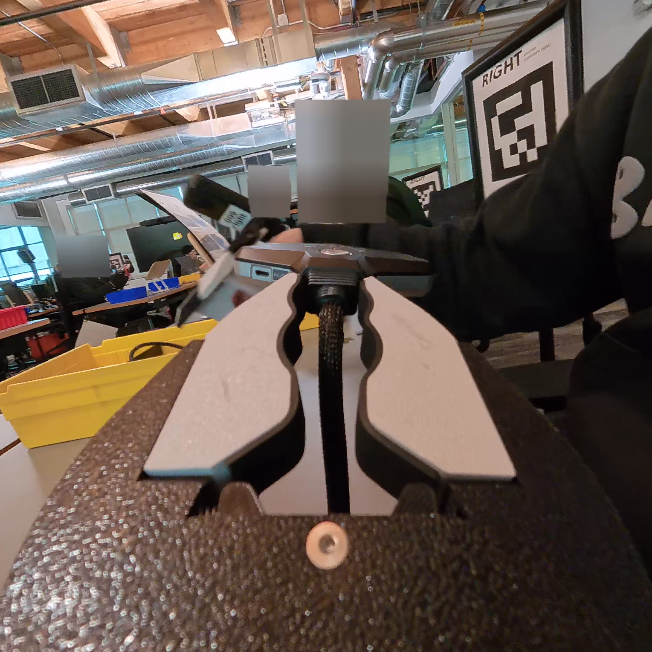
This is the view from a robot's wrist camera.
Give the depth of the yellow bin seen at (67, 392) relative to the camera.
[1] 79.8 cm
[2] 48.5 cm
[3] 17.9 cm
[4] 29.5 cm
2

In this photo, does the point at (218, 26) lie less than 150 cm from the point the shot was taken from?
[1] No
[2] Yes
1

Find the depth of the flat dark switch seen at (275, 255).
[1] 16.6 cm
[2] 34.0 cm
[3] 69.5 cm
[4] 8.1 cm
1

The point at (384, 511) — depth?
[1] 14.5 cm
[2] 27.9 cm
2

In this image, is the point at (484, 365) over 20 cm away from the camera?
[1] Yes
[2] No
2

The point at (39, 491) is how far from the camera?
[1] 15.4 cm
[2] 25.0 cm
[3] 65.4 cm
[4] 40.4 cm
4

